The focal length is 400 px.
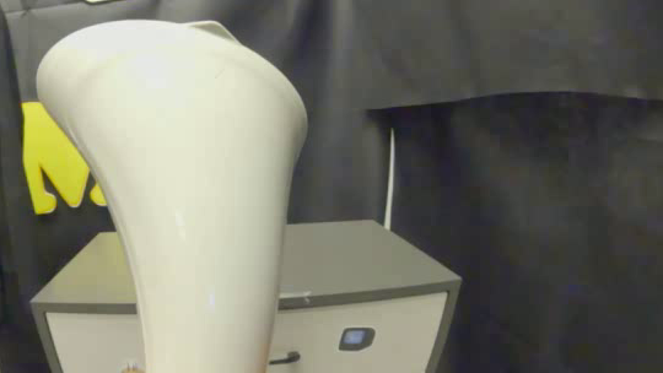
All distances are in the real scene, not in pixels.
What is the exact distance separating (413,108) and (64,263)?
96.6cm

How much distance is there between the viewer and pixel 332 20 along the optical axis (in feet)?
3.256

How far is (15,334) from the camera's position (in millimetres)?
394

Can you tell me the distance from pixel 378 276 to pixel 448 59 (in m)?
0.480

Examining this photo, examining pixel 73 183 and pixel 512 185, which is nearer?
pixel 512 185

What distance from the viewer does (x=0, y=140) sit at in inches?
15.27

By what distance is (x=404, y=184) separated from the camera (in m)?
1.004

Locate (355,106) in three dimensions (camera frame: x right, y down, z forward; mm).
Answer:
(72, -239, 1025)

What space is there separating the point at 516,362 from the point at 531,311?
121 mm

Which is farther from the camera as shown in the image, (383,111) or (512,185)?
(383,111)

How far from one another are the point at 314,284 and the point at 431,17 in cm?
61.8

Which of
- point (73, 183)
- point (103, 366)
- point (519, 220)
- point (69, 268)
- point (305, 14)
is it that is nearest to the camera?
point (103, 366)

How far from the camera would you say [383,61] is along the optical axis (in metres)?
0.892

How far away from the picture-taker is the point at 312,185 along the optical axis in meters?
1.060

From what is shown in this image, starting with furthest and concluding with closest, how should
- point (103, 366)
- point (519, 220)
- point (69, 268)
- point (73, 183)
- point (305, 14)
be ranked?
point (305, 14), point (73, 183), point (519, 220), point (69, 268), point (103, 366)

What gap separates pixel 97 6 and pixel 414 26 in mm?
728

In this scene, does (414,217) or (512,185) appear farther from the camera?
(414,217)

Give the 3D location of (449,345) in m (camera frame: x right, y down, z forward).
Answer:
(0.296, 0.391, 0.806)

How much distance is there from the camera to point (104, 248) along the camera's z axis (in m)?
0.560

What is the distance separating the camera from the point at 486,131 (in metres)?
0.707

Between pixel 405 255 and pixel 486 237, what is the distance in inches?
9.36

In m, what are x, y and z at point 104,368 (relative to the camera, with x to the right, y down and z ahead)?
(-0.265, 0.261, 0.379)

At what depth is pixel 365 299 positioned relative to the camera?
1.488ft
